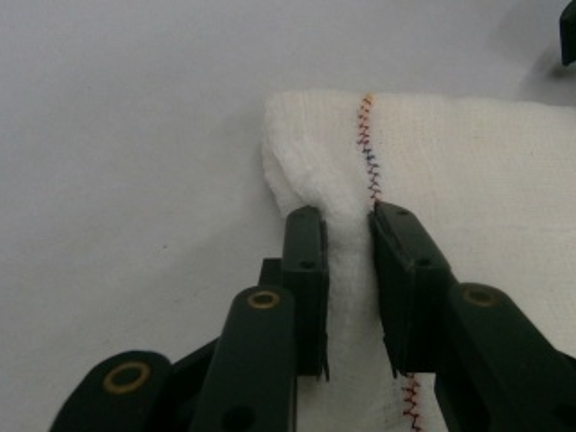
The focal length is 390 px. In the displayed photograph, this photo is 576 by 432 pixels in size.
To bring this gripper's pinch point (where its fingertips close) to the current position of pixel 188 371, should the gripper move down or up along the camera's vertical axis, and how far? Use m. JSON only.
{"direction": "down", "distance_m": 0.017}

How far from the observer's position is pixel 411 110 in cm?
10.6

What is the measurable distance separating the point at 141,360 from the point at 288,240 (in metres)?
0.036

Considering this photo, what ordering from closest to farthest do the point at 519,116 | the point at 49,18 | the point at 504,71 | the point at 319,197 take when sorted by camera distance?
the point at 319,197, the point at 519,116, the point at 49,18, the point at 504,71

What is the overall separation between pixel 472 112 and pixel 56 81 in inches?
5.08

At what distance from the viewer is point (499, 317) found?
5.9 cm

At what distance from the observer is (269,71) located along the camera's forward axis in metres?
0.141

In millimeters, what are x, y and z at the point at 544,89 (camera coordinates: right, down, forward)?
(107, -53, 157)

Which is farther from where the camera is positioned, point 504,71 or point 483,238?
point 504,71

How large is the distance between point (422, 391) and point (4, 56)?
0.510ft

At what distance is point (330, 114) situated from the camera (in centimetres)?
10.1

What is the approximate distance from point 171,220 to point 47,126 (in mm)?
49

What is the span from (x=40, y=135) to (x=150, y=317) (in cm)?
6.5

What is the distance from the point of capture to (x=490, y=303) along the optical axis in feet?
0.208

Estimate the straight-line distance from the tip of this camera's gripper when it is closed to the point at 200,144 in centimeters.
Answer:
5.4

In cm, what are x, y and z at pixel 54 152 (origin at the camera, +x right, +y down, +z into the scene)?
(-6.9, -1.9, 11.8)

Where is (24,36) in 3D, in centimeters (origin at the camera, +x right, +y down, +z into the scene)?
(-8.8, -6.0, 13.3)

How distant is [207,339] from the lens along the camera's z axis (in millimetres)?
102

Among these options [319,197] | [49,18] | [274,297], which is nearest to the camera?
[274,297]

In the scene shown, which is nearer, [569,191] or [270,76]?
[569,191]

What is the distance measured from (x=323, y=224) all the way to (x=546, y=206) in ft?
0.201

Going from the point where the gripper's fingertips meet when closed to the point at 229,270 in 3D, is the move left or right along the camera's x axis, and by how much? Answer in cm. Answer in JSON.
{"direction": "left", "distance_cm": 3.1}

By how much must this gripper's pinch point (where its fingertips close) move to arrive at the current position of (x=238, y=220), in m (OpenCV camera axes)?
(-0.030, -0.006, 0.004)

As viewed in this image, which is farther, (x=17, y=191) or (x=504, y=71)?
(x=504, y=71)

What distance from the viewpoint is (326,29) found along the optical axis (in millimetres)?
153

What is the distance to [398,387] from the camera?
0.078m

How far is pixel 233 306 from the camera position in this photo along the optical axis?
0.217ft
